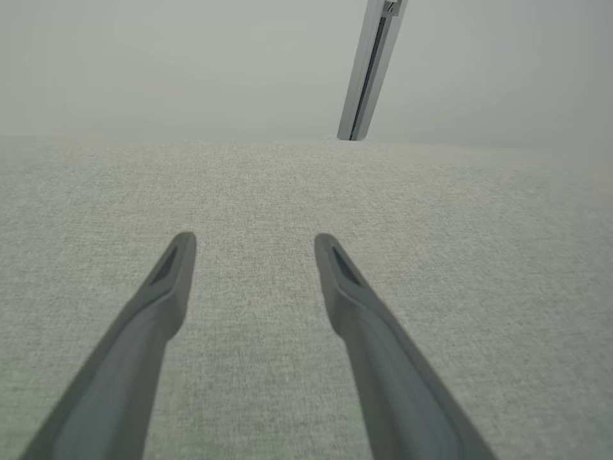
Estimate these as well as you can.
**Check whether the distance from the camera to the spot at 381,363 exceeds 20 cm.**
No

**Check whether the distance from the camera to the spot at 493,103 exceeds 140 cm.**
No

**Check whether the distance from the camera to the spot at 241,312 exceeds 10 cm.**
Yes

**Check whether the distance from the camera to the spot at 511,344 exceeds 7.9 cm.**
Yes

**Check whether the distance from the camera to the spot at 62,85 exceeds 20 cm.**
Yes

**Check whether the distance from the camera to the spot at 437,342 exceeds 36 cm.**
No

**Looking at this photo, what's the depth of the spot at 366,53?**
58.1 cm

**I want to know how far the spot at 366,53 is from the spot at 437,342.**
56.7 cm

